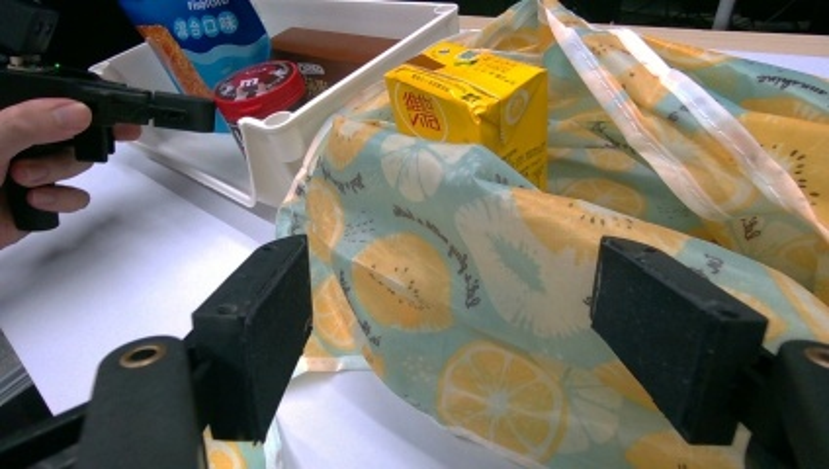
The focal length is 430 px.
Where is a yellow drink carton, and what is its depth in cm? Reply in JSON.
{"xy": [470, 100], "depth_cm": 16.4}
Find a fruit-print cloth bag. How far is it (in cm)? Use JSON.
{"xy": [489, 264], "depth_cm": 13.3}
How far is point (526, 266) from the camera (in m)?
0.12
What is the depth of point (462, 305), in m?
0.15
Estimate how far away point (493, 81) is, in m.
0.17
